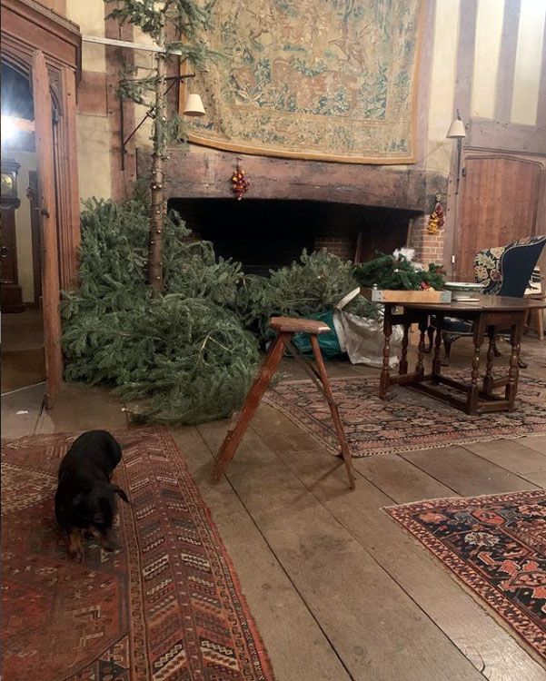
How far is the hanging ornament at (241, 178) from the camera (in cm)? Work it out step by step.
Opposite edges: (237, 160), (240, 200)
True size ≈ 39.7 cm
Size in pixels = √((240 − 237)² + (200 − 160)²) = 40 px
Focal length ≈ 530 px
Depth = focal length × true size ÷ size in pixels = 530 × 39.7 ÷ 40 = 526.0 cm
